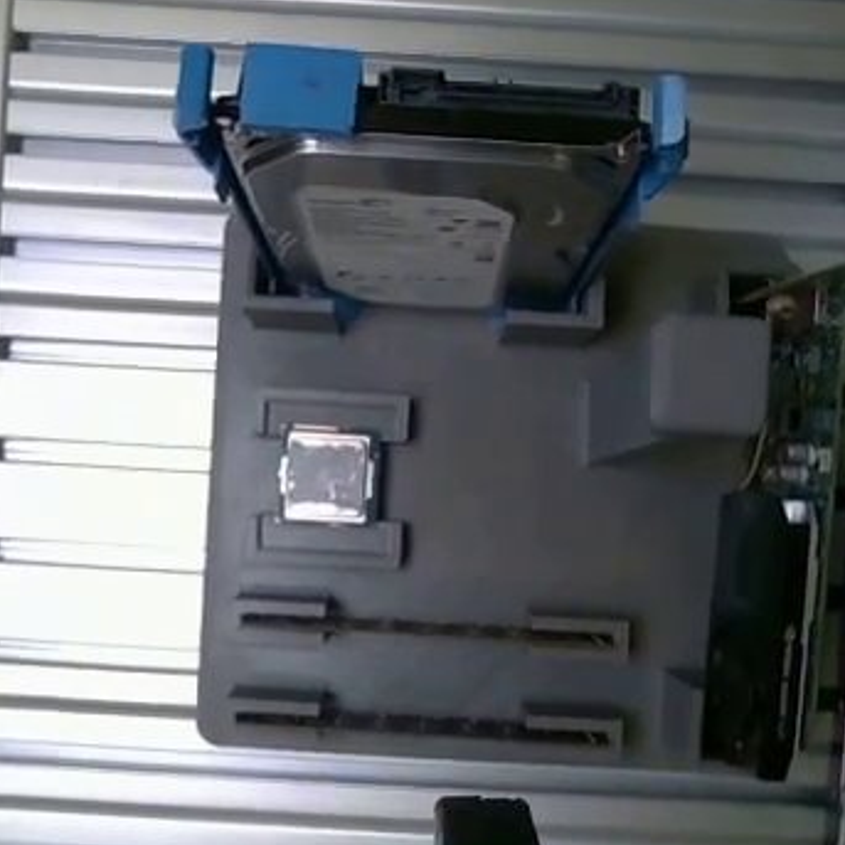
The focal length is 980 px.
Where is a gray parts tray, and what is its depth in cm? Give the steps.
Pixel: (503, 604)
Edge pixels: (456, 758), (486, 320)
Span in pixels = √((486 - 456)² + (758 - 320)²) = 439 px
Physical span ≈ 16.6 cm
Depth = focal length · physical span / span in pixels = 980 · 16.6 / 439 = 37.1 cm
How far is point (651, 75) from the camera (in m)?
0.376
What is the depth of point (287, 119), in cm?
21.7
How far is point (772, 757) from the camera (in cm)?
30.3
